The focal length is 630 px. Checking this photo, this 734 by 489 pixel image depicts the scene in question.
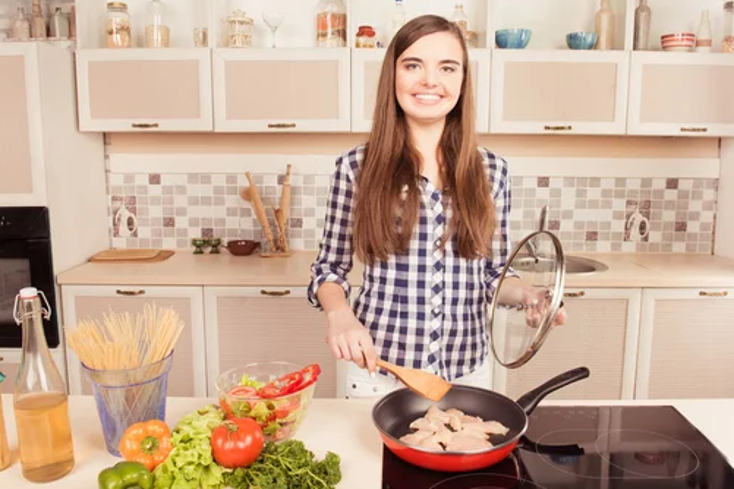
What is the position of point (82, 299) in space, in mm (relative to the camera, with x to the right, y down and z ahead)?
(-1204, 233, 2643)

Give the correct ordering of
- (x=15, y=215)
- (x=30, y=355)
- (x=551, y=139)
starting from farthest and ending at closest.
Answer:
(x=551, y=139) → (x=15, y=215) → (x=30, y=355)

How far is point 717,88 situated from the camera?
2781mm

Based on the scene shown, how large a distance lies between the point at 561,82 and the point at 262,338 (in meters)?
1.71

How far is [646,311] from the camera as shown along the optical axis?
2653 millimetres

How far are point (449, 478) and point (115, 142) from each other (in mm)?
2671

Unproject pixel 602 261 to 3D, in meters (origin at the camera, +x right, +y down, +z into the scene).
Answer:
(1.13, 0.08, 3.01)

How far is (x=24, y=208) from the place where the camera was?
8.51 feet

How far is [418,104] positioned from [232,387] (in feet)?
2.44

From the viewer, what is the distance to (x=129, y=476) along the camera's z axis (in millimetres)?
946

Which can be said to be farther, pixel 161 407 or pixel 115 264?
pixel 115 264

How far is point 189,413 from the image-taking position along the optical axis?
1239 millimetres

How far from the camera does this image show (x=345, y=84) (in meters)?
2.75

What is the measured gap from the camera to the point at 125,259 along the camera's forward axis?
2883mm

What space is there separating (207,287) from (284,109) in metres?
0.86

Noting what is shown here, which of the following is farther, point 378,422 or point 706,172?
point 706,172

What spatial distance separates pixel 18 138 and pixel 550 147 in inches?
95.1

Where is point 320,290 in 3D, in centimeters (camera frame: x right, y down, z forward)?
(-11, 11, 152)

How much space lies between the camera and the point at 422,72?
143 cm

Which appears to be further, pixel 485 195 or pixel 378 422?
pixel 485 195

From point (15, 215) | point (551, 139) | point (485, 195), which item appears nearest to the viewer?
point (485, 195)

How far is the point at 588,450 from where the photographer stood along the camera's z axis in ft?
3.86

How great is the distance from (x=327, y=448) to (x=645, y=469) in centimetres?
57
